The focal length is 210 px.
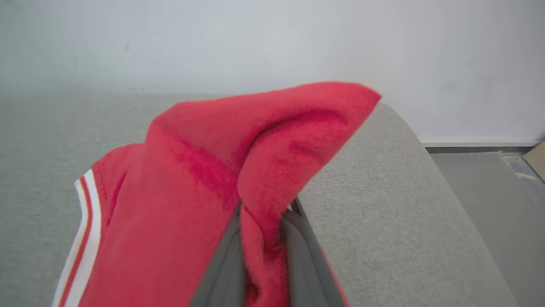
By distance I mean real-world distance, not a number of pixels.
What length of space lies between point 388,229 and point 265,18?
35.8cm

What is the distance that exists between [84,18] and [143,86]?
134mm

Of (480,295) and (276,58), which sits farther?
(276,58)

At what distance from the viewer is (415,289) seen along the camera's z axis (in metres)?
0.161

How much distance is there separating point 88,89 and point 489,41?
795 mm

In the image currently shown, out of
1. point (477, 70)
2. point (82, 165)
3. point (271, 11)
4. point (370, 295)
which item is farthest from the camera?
point (477, 70)

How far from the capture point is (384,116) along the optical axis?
0.299m

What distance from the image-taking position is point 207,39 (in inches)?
14.22

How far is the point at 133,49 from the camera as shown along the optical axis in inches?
14.54

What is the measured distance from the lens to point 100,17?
32.7 cm

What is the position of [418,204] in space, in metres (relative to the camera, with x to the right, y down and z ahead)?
(0.147, 0.034, 0.208)

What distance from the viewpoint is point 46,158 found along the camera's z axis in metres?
0.220

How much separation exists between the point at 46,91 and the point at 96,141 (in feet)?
1.172

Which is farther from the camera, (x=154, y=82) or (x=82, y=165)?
(x=154, y=82)

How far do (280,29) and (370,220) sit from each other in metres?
0.336

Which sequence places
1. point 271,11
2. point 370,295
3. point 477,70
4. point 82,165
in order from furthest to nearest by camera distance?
point 477,70 → point 271,11 → point 82,165 → point 370,295

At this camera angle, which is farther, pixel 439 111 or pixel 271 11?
pixel 439 111

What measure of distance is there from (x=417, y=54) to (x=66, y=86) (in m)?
0.706

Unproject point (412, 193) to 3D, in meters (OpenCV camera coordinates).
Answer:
(0.146, 0.024, 0.216)

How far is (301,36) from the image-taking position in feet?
1.185

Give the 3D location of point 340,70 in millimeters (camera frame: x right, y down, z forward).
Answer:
(134, -197, 411)

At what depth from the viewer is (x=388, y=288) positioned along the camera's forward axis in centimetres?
16.0

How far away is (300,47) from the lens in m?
0.376
